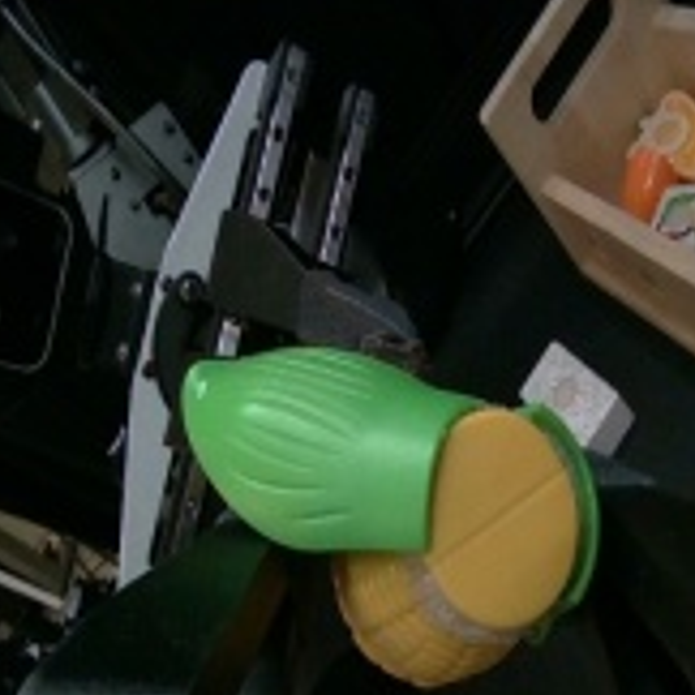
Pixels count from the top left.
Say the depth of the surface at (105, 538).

89.2 centimeters

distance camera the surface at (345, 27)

67.1 centimeters

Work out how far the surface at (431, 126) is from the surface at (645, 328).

35.9 centimeters

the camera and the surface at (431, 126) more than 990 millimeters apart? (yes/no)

no

